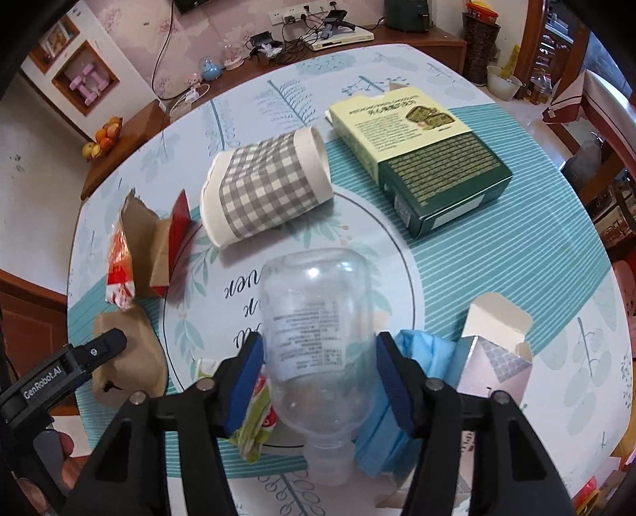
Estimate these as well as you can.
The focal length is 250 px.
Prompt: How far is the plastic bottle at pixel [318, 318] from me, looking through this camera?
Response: 4.3 inches

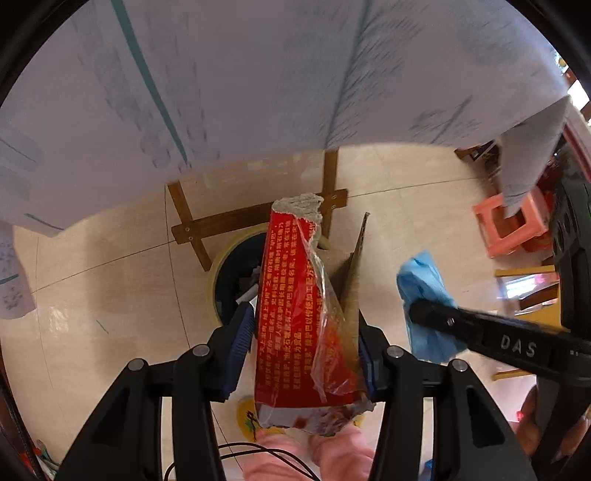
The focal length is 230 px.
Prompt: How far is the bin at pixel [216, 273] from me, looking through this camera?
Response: 14.0 inches

